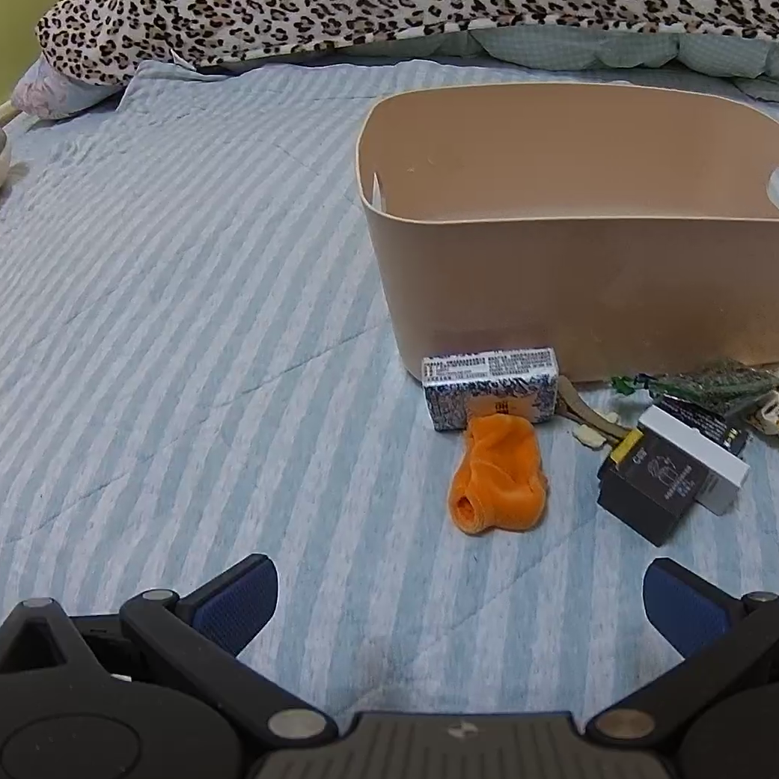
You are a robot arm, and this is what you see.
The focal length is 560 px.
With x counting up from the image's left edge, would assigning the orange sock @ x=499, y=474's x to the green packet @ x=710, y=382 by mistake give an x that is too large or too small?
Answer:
too small
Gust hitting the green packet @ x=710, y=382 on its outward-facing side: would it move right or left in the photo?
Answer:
left
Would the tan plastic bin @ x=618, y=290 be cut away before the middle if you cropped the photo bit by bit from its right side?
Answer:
yes
